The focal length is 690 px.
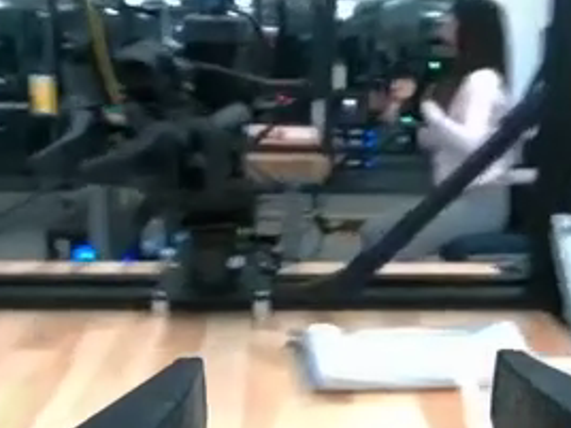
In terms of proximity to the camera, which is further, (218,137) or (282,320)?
(282,320)

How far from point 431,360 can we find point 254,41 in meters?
0.321

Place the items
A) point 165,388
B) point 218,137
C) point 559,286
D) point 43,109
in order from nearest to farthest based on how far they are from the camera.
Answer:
point 165,388 → point 218,137 → point 559,286 → point 43,109

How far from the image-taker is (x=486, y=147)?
71.5cm

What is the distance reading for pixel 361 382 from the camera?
0.552 metres

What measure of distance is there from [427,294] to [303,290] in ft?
0.450

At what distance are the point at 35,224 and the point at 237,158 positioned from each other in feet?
10.949

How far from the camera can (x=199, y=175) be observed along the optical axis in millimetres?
589

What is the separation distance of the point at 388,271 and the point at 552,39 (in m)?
0.319

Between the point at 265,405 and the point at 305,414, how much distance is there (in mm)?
34

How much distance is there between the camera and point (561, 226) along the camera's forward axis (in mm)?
721

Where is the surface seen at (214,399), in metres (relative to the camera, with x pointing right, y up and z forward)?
(-0.057, -0.149, 0.546)

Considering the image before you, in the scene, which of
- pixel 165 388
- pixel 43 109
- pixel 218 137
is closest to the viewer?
pixel 165 388

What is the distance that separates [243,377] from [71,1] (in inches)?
160.76

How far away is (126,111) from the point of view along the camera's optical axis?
60.6 centimetres

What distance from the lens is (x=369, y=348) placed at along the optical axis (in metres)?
0.605

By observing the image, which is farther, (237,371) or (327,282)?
(327,282)

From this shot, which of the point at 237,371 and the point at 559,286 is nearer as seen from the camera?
the point at 237,371

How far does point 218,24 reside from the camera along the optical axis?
622 mm

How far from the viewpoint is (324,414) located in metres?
0.524

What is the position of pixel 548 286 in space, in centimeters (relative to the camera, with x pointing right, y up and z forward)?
(28.3, -7.8, 73.7)

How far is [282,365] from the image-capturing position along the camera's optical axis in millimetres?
614

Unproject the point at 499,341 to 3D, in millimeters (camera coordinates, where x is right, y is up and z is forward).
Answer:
(194, -116, 617)
